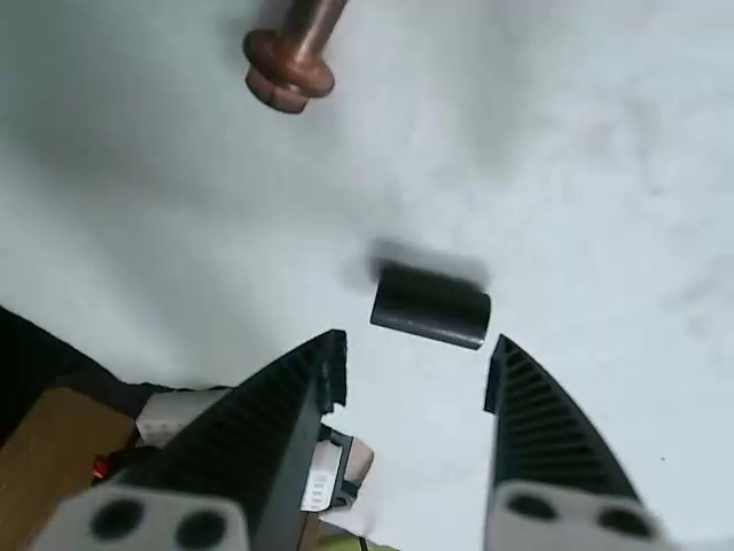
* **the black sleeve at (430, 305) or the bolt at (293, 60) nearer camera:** The bolt
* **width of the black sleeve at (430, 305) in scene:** 0.020 m
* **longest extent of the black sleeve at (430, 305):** 0.035 m
